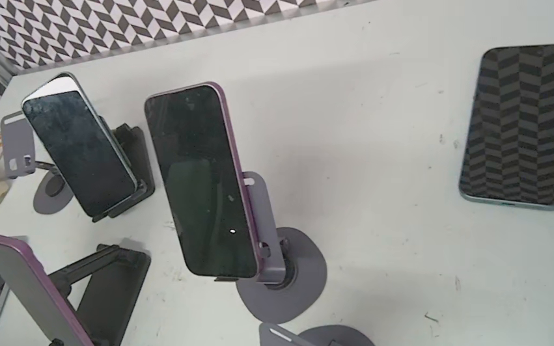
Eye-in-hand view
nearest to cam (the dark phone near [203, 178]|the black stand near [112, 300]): the dark phone
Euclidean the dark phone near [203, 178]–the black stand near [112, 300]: 20 cm
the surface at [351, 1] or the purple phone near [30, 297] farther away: the surface at [351, 1]
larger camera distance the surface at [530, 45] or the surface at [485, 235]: the surface at [530, 45]
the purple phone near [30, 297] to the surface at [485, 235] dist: 38 cm
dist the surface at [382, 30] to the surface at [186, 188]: 29 cm
